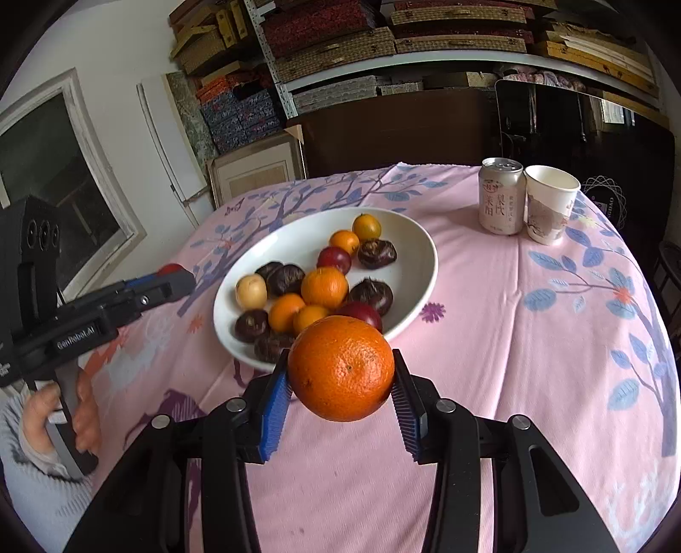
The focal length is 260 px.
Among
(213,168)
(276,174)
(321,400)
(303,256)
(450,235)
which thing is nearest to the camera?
(321,400)

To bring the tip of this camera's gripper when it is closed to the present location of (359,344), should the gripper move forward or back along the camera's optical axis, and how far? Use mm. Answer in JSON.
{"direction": "back", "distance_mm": 31}

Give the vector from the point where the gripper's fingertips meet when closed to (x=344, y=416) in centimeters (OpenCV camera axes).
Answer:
(0.0, 1.3, -3.5)

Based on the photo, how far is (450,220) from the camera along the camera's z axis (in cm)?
34.0

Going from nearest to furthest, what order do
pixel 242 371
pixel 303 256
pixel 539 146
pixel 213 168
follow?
pixel 242 371
pixel 303 256
pixel 539 146
pixel 213 168

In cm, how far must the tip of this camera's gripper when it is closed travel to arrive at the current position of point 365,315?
7.8

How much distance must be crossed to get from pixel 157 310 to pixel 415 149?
41.36 inches

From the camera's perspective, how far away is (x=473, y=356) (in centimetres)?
19.6

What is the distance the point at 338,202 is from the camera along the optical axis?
46.0 cm

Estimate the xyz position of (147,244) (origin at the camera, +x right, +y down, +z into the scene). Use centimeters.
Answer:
(-103.4, -24.2, 110.2)

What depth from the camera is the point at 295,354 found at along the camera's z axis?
0.10 m

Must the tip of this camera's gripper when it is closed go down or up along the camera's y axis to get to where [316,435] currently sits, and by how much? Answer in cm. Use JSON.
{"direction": "down", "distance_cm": 7.8}

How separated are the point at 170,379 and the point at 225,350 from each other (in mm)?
92

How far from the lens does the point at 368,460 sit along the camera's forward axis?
161 mm

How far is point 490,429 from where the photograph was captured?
0.07m

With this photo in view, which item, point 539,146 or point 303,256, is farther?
point 539,146

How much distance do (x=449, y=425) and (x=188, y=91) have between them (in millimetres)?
1856

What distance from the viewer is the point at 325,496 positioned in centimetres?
14.6

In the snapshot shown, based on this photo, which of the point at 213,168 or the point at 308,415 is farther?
the point at 213,168

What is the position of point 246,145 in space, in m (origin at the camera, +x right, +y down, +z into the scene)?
(-0.510, -0.769, 1.176)

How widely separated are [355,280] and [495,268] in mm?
161

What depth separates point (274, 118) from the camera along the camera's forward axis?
1129 mm

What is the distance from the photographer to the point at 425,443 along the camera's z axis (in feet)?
0.23

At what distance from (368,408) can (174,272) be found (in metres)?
0.15

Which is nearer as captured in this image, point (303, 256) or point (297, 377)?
point (297, 377)

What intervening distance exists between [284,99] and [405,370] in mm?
1328

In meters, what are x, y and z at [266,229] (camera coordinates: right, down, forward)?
(-0.141, -0.114, 0.466)
